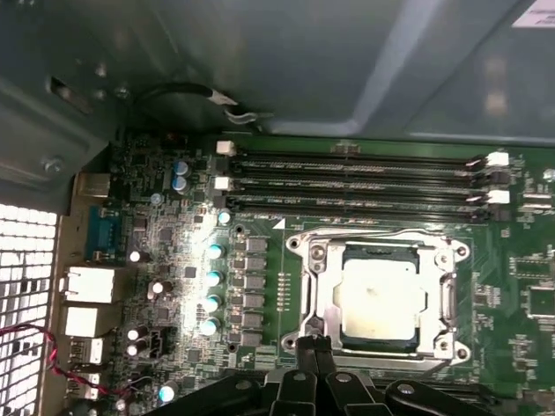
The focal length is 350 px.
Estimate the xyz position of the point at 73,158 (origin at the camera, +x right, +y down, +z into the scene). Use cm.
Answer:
(-8.7, -2.1, 14.8)

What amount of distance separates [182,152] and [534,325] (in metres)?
0.222

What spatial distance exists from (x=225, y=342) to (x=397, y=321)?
9.5 cm

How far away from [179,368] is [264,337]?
0.051 m

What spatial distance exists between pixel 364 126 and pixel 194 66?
0.096 m

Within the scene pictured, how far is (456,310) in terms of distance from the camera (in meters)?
0.193

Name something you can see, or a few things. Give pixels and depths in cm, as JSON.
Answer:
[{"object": "green circuit board", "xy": [533, 260], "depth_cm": 19.5}, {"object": "cpu cover", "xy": [381, 239], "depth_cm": 19.6}]

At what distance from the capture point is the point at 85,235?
0.188 m

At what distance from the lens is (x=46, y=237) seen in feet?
0.526

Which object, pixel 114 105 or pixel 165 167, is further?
pixel 165 167

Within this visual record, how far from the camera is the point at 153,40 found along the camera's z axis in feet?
0.412

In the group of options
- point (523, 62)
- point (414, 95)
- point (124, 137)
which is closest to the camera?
point (523, 62)

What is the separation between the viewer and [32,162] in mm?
131

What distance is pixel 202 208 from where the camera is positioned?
20.3 cm

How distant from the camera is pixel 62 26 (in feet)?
0.374

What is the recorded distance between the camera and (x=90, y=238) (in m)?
0.191

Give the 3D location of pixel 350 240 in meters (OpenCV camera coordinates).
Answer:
(0.041, 0.018, 0.197)

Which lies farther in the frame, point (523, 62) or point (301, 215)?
point (301, 215)
